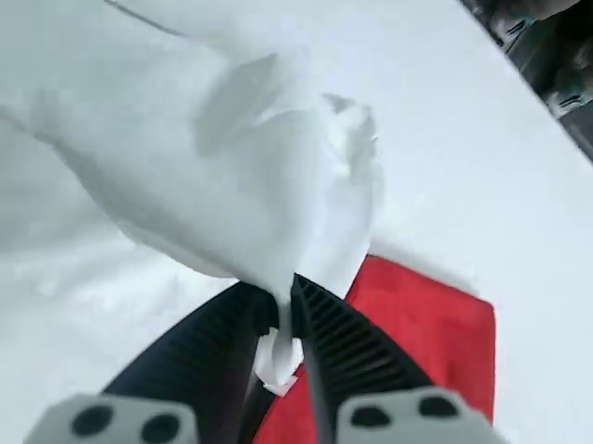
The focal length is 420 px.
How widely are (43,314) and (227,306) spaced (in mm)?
168

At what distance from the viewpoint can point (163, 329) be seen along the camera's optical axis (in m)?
0.248

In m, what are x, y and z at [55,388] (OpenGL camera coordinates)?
(-0.138, -0.091, -0.229)

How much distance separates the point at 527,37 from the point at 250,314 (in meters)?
1.459

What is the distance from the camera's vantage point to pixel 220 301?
116 mm

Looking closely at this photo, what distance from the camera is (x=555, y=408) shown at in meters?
0.347

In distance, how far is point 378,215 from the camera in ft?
0.970

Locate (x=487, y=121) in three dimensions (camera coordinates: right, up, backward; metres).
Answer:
(0.143, 0.080, -0.331)

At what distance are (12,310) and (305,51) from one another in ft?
0.764

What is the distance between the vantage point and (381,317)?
10.17 inches

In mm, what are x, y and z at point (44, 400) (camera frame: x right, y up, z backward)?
(-143, -98, -227)

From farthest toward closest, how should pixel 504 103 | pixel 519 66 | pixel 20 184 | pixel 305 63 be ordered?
pixel 519 66 > pixel 504 103 > pixel 305 63 > pixel 20 184

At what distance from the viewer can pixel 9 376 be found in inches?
8.74

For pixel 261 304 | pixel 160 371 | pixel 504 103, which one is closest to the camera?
pixel 160 371

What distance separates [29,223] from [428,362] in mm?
252

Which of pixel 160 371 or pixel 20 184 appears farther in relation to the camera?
pixel 20 184

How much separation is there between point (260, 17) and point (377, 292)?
7.58 inches

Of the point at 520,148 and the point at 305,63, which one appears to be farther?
the point at 520,148

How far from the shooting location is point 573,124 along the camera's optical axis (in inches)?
49.91

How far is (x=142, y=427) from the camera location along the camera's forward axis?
0.228ft

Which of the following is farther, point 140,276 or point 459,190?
point 459,190

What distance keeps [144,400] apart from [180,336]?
2.3 centimetres

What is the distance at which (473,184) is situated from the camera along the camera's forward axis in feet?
1.062
